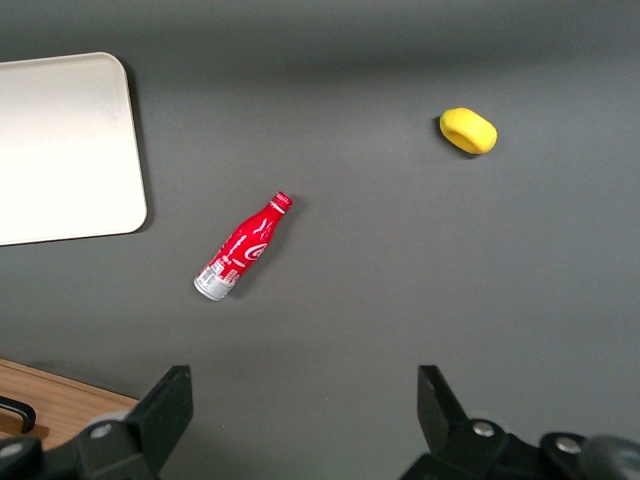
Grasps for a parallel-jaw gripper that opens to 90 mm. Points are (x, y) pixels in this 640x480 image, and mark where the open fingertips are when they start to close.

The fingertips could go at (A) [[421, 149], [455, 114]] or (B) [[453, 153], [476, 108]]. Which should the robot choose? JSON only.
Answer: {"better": "B", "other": "finger_hits_object"}

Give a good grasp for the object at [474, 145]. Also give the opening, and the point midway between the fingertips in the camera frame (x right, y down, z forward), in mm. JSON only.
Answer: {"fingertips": [[455, 154], [480, 110]], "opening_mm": 72, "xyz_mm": [209, -157, 558]}

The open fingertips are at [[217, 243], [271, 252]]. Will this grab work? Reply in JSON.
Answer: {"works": true}

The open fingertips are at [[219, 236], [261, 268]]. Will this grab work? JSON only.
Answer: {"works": true}

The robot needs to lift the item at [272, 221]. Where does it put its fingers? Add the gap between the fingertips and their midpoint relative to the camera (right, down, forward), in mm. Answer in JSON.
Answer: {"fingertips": [[227, 228], [266, 259]], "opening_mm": 72, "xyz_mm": [-114, 5, 568]}

